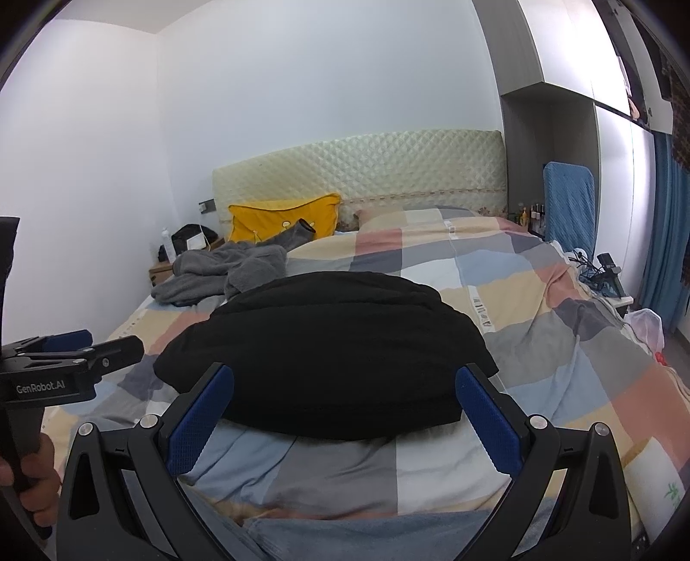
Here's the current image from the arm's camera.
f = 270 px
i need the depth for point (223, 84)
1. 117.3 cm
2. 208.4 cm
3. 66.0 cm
1. 117.3 cm

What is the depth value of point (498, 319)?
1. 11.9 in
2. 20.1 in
2. 20.1 in

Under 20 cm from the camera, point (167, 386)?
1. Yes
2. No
2. No

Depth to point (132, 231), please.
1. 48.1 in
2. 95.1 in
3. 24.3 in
1. 48.1 in

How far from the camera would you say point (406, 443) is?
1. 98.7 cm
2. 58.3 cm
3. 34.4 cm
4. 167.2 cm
3. 34.4 cm

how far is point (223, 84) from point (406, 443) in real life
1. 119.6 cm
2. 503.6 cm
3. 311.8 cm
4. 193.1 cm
4. 193.1 cm

